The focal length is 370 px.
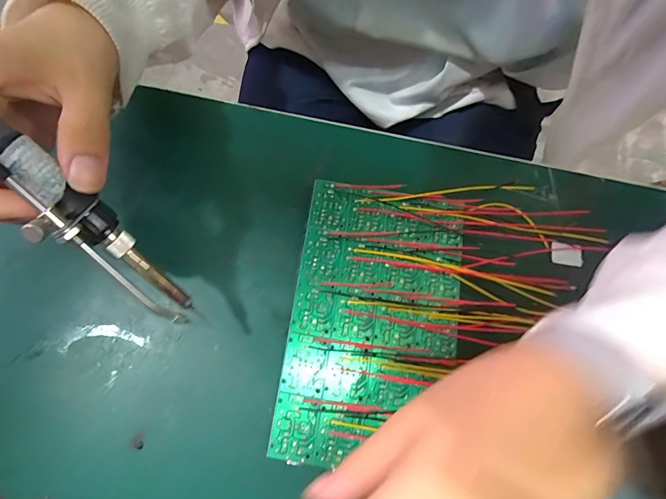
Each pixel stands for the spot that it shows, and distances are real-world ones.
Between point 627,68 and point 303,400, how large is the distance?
290 mm

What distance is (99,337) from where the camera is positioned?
0.23 meters

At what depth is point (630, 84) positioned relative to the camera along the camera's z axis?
26.6 centimetres

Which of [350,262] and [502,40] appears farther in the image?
[502,40]

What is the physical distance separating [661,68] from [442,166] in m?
0.13

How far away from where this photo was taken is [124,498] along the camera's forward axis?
205mm

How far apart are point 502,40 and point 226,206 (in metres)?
0.26

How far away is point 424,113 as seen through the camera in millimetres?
403

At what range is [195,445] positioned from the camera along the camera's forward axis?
0.22m

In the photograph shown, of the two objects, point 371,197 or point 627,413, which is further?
point 371,197

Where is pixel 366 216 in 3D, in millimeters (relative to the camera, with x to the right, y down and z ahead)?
(22, -22, 257)

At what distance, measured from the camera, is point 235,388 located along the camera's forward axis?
230mm

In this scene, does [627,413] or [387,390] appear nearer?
[627,413]

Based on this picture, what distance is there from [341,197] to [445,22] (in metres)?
0.19

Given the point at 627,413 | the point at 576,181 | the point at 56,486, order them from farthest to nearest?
the point at 576,181, the point at 56,486, the point at 627,413

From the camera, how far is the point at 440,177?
0.30 metres

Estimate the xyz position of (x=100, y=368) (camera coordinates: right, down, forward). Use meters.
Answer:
(-0.147, 0.075, 0.224)

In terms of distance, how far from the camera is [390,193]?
10.33 inches

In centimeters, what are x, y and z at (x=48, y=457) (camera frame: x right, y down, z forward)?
(-16.8, 12.3, 20.5)

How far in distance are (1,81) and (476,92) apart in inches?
15.12

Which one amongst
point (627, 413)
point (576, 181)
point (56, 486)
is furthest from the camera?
point (576, 181)

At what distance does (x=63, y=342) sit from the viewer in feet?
0.73

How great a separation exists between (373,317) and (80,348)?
0.616ft
